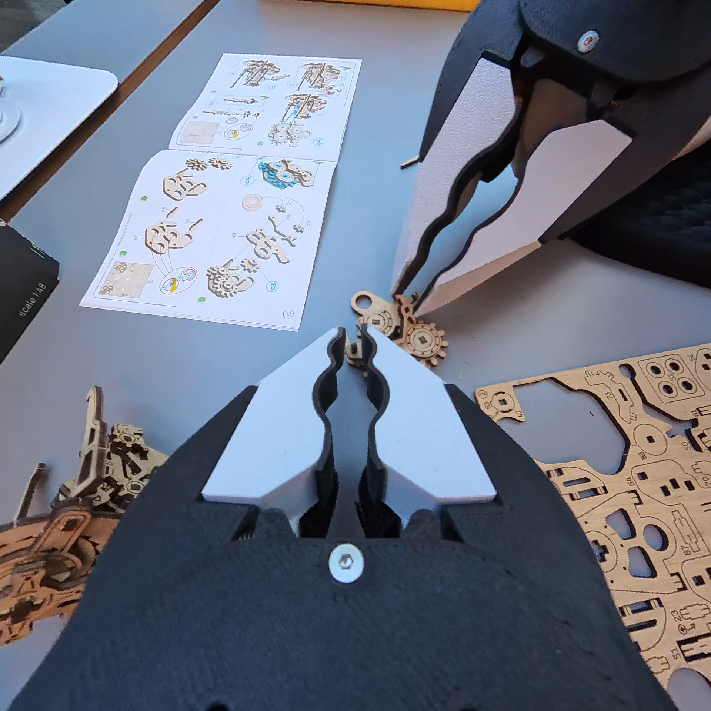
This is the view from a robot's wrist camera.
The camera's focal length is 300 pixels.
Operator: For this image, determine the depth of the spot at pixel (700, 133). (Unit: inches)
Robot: The camera is 5 inches from the spot at pixel (700, 133).
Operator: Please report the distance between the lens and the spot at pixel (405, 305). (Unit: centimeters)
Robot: It's about 17 centimeters away.
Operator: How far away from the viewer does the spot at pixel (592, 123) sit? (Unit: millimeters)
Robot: Around 108 millimeters.
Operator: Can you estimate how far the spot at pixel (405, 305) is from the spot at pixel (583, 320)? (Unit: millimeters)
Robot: Estimated: 109 millimeters.
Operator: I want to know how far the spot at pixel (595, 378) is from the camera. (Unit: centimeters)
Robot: Maybe 16 centimeters.
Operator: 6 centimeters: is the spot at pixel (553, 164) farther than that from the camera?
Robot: Yes.
